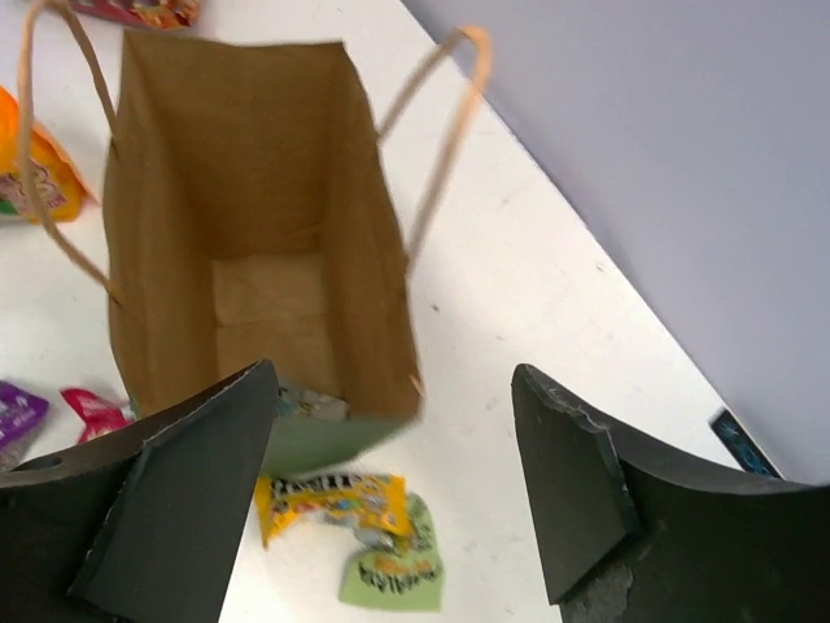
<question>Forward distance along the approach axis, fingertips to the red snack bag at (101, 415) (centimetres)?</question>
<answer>11.5 cm.</answer>
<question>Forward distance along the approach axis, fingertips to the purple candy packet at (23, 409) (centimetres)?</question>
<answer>11.1 cm.</answer>
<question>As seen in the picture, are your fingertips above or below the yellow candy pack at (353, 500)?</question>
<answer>Above.</answer>
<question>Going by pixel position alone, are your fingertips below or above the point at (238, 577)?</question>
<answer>Above.</answer>
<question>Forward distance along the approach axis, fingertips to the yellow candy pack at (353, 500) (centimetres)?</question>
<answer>6.4 cm.</answer>
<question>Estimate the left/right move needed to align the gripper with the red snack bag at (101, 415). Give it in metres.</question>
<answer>0.251 m to the left.</answer>
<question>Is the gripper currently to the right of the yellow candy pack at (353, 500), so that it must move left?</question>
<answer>Yes.</answer>
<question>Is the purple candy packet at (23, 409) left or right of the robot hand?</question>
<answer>Left.</answer>
